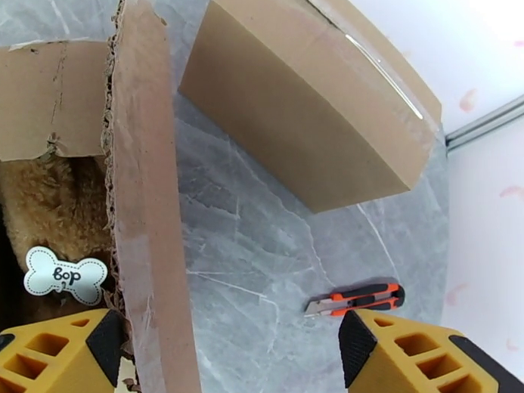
With y pointing up, when moving the mouse from the brown plush toy to the bone-shaped tag at 65,272, is the vertical offset negative or positive?
negative
If a tool sits on the right side of the brown plush toy in the camera's view and pushes it sideways, will the brown plush toy move away from the gripper?
yes
